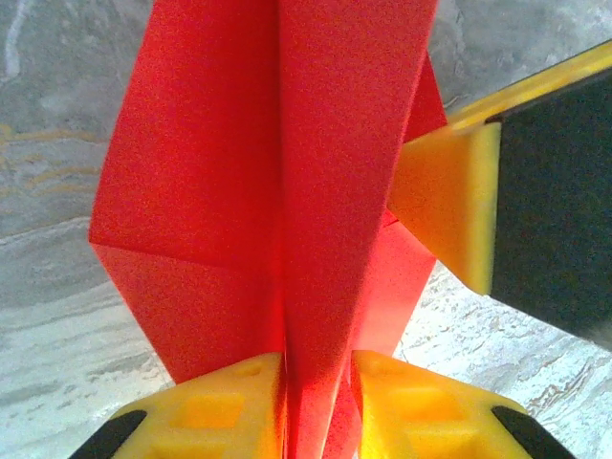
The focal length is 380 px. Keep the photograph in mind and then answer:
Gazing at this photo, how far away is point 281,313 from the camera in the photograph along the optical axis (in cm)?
9.8

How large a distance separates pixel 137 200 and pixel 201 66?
34 mm

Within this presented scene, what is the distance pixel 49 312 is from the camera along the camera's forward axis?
0.276 ft

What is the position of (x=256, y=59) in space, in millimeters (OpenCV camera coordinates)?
(-13, -40, 88)

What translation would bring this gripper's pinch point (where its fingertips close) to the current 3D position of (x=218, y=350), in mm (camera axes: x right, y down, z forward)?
(-24, -5, 1)

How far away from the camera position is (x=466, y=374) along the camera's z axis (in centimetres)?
14.5

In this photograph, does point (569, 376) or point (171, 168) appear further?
point (569, 376)

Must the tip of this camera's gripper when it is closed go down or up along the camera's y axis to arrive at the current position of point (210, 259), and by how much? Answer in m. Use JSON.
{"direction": "up", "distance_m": 0.028}

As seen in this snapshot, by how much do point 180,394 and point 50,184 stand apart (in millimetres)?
52

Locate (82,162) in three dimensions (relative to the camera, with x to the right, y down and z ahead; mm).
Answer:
(-50, -15, 81)

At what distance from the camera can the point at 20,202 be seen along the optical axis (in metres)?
0.08

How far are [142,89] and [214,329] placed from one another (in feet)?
0.19

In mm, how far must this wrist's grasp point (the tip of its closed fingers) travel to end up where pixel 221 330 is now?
26

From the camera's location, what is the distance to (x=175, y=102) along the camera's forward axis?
8.4 cm

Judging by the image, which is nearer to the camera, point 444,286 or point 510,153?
point 510,153

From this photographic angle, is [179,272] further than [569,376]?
No

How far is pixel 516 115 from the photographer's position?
0.06 meters

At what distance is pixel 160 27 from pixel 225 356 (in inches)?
3.06

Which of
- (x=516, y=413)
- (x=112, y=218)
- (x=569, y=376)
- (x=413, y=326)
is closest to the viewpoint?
(x=516, y=413)

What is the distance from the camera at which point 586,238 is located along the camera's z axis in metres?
0.06

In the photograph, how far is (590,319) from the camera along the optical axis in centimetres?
6.6

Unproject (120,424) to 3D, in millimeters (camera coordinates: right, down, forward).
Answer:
(-31, 32, 61)

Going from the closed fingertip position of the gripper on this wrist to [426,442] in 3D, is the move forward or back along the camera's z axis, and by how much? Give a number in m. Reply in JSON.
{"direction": "back", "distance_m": 0.035}

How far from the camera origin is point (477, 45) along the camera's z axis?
11.8 centimetres

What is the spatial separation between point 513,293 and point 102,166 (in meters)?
0.09

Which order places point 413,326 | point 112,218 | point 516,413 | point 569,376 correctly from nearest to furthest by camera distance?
1. point 516,413
2. point 112,218
3. point 413,326
4. point 569,376

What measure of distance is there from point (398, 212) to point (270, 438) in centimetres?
6.0
